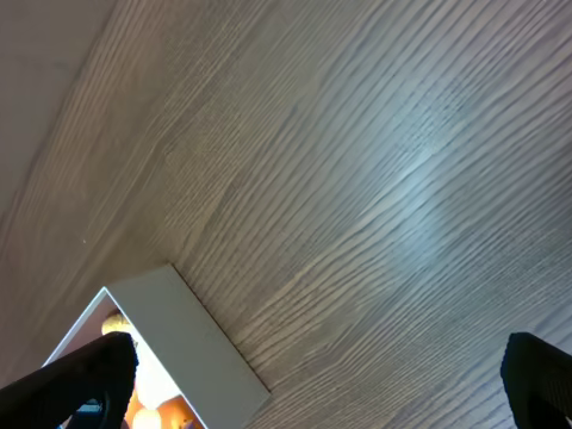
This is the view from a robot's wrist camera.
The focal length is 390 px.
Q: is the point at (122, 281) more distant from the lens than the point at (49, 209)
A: No
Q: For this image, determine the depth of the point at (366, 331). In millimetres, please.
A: 371
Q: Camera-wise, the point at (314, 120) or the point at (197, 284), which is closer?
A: point at (314, 120)
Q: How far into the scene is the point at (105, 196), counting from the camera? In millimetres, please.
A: 510
